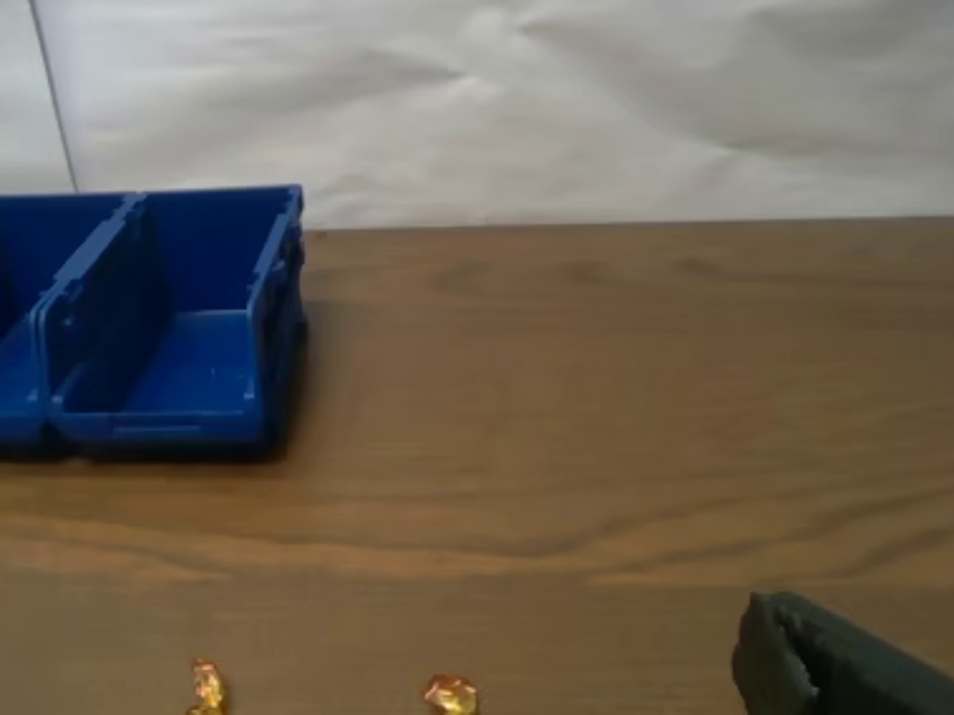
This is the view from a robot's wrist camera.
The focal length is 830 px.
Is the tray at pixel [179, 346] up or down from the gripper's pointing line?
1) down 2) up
1
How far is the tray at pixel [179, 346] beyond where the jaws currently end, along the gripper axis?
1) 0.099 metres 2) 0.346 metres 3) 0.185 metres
2
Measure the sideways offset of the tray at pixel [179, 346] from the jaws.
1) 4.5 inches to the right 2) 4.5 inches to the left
2
